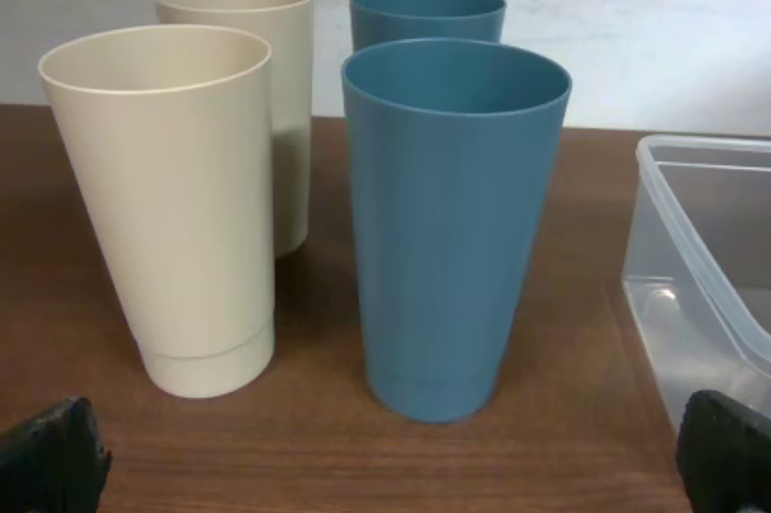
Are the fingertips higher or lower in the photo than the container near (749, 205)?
lower
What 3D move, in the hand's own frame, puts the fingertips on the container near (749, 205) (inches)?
right 8.4 in / down 3.3 in / forward 10.2 in
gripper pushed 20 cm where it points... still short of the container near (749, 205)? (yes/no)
yes
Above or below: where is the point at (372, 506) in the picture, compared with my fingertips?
below
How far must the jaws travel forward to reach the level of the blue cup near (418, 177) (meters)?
~0.130 m
